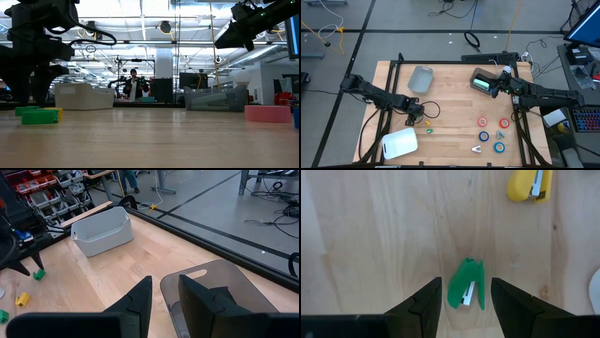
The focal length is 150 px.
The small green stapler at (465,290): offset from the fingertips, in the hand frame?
0.001 meters to the right, then 0.011 meters down, then 0.006 meters forward
